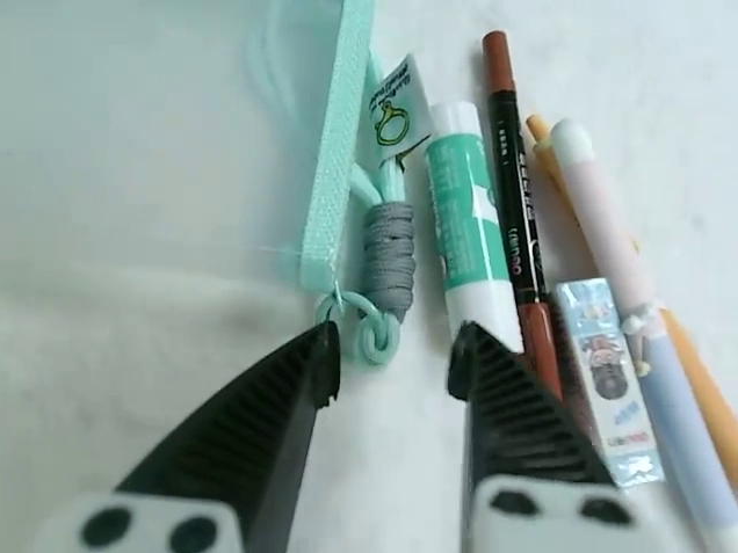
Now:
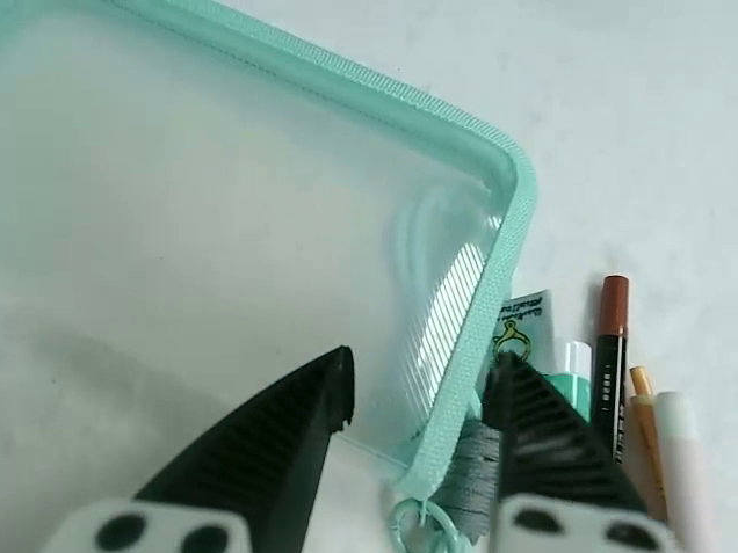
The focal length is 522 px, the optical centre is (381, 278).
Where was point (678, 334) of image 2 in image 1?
[572, 78]
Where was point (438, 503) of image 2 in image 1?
[354, 291]
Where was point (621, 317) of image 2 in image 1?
[505, 71]
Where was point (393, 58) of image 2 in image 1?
out of view
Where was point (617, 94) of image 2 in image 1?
out of view
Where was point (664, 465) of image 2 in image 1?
[571, 193]
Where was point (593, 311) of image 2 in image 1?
[479, 79]
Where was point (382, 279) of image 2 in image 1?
[250, 107]
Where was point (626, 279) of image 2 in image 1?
[502, 34]
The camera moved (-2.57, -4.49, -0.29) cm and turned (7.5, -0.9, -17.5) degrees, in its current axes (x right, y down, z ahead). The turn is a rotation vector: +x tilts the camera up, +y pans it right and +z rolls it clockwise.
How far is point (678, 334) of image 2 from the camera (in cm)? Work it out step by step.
In image 1: (572, 78)
Lens distortion: small
Corrected for the turn = (572, 78) rotated by (-7.5, 0.9, 17.5) degrees = (615, 216)
Parallax in y = 216 - 334 = -118 px
Pixels from centre = 216 - 278 = -62 px
Depth = (focal length × move down - pixels from centre × move ahead) / parallax = (522 × (-4.49) - (-62) × (-0.29)) / (-118) = (-2343.78 - 17.98) / (-118) = -2361.76 / (-118) = 20.0 cm
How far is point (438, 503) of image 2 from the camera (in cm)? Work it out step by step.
In image 1: (354, 291)
Lens distortion: small
Corrected for the turn = (354, 291) rotated by (-7.5, 0.9, 17.5) degrees = (349, 351)
Parallax in y = 351 - 503 = -152 px
Pixels from centre = 351 - 278 = 73 px
Depth = (focal length × move down - pixels from centre × move ahead) / parallax = (522 × (-4.49) - 73 × (-0.29)) / (-152) = (-2343.78 - (-21.17)) / (-152) = -2322.61 / (-152) = 15.3 cm
